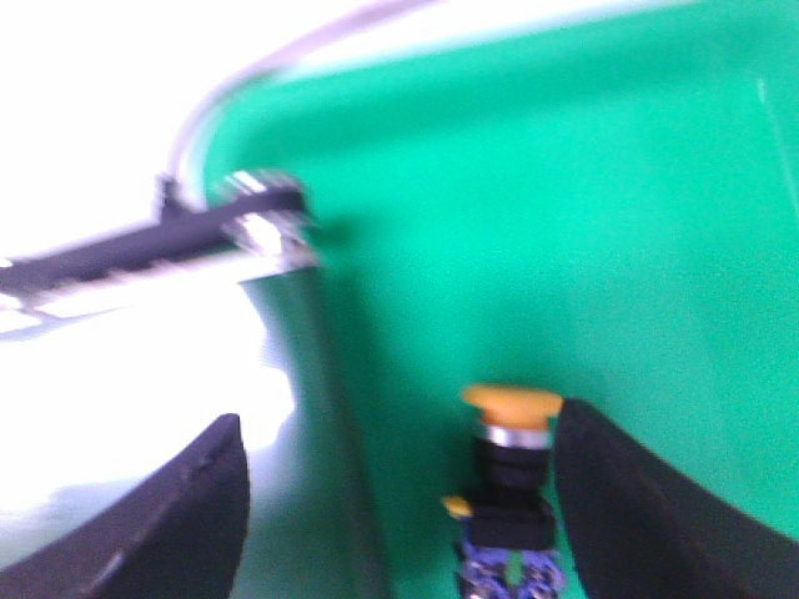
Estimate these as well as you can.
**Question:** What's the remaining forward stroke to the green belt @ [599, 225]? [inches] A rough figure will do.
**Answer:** 6

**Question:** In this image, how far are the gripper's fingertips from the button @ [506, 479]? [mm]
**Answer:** 106

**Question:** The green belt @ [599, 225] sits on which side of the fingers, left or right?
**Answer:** right

